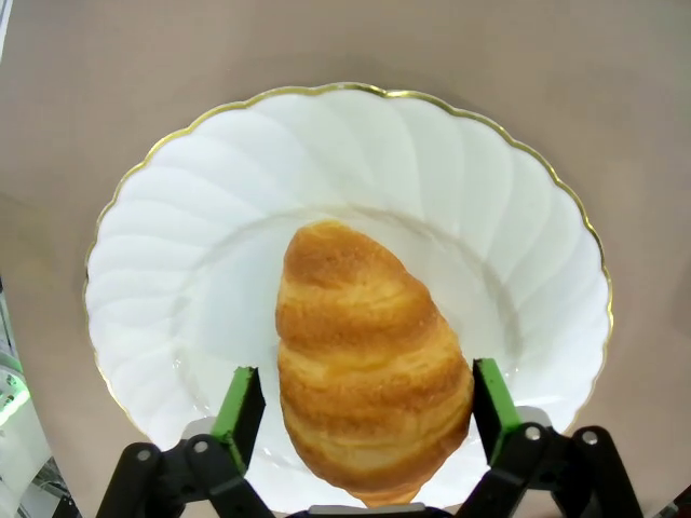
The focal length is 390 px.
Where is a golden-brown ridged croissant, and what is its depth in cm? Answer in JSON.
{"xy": [375, 375], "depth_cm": 10.9}
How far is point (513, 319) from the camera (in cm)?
13.4
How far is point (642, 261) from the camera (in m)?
0.130
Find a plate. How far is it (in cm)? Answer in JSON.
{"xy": [425, 175], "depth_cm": 11.0}
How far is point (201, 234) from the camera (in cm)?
12.5
